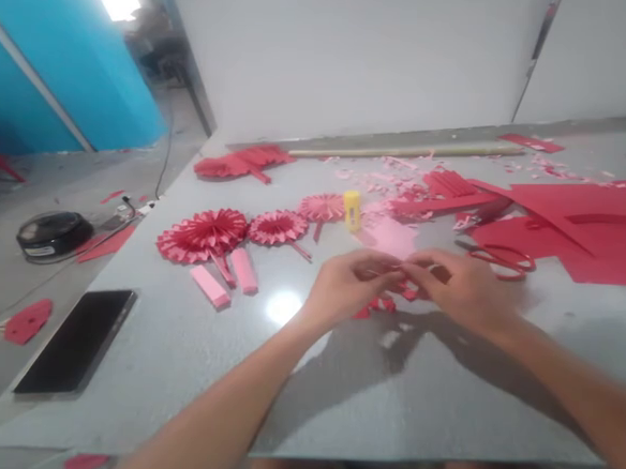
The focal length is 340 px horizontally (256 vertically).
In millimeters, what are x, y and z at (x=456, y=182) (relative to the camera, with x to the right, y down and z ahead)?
(287, -140, 673)

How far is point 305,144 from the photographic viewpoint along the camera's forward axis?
924mm

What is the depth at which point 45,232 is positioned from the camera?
6.450ft

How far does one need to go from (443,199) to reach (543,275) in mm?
235

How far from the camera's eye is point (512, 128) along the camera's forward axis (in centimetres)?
89.5

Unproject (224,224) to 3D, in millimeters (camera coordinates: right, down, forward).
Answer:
(-153, -24, 590)

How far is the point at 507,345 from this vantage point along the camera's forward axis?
0.34 metres

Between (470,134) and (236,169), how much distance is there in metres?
0.63

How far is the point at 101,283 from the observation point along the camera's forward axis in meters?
0.54

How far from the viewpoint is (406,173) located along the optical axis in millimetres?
737

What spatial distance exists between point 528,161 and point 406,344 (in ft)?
2.06

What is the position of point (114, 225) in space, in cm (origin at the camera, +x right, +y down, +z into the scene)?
(-124.0, -8.2, 212.6)

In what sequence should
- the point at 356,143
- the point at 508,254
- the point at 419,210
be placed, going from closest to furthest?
the point at 508,254 → the point at 419,210 → the point at 356,143

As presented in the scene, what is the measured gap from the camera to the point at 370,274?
42.3 centimetres

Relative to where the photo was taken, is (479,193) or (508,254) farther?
(479,193)

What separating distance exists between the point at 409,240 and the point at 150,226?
1.564 ft

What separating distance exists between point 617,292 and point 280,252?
45.6cm

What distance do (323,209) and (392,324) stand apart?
0.30 metres

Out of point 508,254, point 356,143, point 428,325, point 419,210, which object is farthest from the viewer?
point 356,143

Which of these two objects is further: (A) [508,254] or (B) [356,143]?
(B) [356,143]

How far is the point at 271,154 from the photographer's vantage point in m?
0.86

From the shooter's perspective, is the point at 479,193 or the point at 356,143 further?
the point at 356,143

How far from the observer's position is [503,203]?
0.60m
